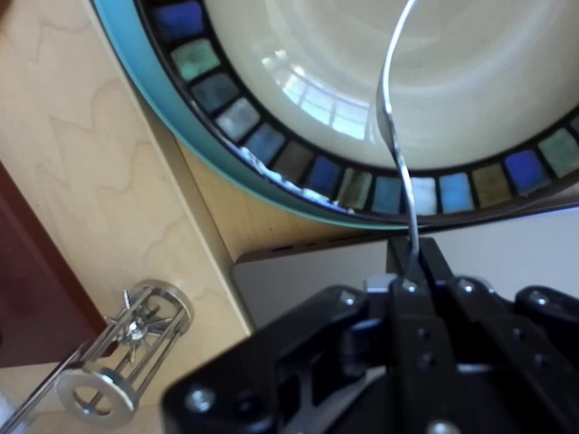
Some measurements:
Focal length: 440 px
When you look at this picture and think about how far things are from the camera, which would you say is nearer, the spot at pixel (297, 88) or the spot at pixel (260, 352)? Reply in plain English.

Between the spot at pixel (260, 352) and the spot at pixel (297, 88), the nearer to the camera turns out to be the spot at pixel (260, 352).

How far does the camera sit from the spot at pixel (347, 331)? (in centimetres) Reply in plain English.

In camera coordinates, the spot at pixel (347, 331) has a depth of 11.6 centimetres.

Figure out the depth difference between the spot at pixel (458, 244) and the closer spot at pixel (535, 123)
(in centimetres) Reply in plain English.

The spot at pixel (458, 244) sits deeper in the scene than the spot at pixel (535, 123), by 5.8 centimetres.

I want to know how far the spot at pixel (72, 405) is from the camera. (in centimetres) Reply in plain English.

From the lens, the spot at pixel (72, 405) is about 25.0 centimetres away.

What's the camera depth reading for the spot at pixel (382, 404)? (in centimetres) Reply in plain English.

The estimated depth of the spot at pixel (382, 404) from the camera is 8.4 centimetres.

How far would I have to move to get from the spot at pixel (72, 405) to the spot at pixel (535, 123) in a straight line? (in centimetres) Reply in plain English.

Straight-line distance, the spot at pixel (72, 405) to the spot at pixel (535, 123): 26.9 centimetres.

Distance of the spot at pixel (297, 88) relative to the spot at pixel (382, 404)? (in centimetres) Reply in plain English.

The estimated distance from the spot at pixel (297, 88) to the spot at pixel (382, 404) is 15.1 centimetres.

